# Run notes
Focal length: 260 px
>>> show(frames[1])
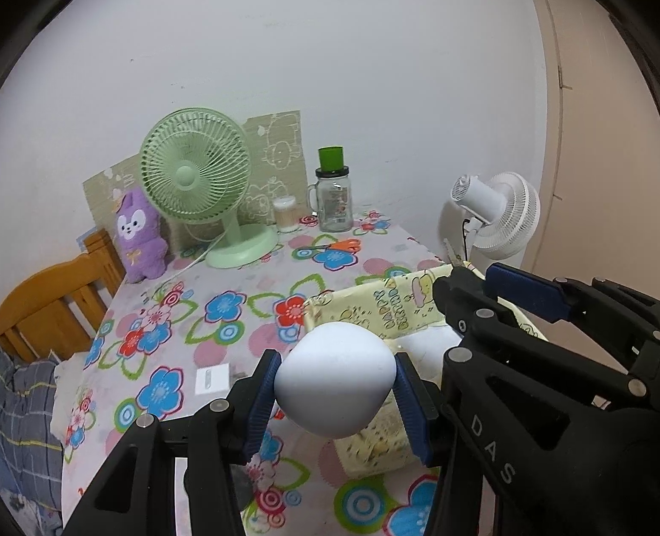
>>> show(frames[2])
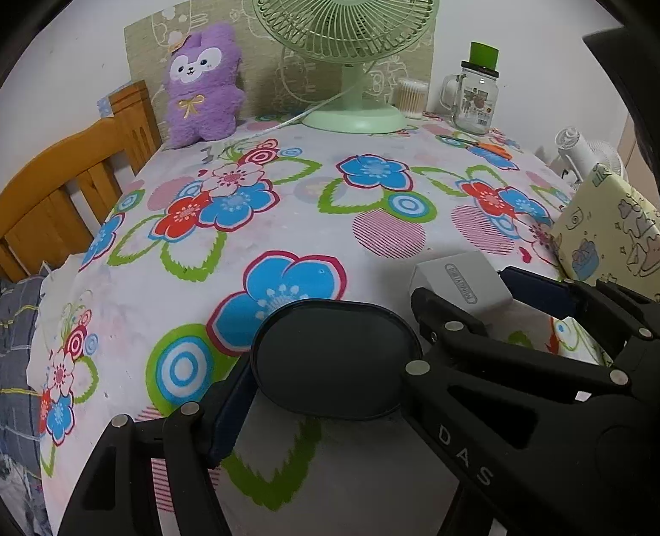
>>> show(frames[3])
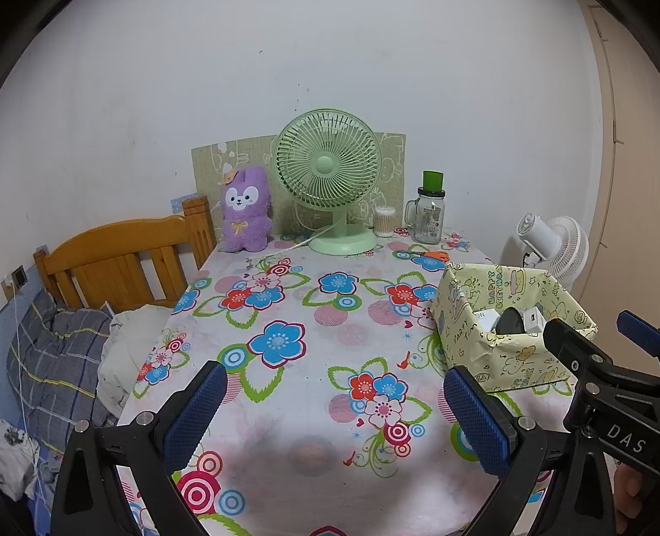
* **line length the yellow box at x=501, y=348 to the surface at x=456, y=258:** 40.8 centimetres
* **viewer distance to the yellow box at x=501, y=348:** 20.4 centimetres
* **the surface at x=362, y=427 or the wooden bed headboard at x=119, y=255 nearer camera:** The surface at x=362, y=427
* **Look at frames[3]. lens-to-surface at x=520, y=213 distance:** 77.6 centimetres
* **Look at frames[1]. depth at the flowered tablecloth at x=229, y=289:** 44.5 centimetres
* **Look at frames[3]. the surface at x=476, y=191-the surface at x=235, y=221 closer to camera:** The surface at x=235, y=221
